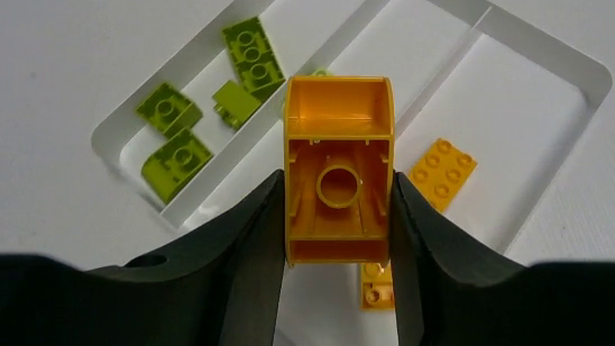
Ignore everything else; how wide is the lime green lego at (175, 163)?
Width-wise, the lime green lego at (175, 163) comes in at 4.3 cm.
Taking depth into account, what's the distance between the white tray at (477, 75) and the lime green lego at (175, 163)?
The distance of the white tray at (477, 75) from the lime green lego at (175, 163) is about 23.0 cm.
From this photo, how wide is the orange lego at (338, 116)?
Width-wise, the orange lego at (338, 116) comes in at 3.2 cm.
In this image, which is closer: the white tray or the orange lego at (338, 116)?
From the camera's viewpoint, the closer of the white tray and the orange lego at (338, 116) is the orange lego.
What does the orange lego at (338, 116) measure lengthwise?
A ruler laid along the orange lego at (338, 116) would read about 5.8 cm.
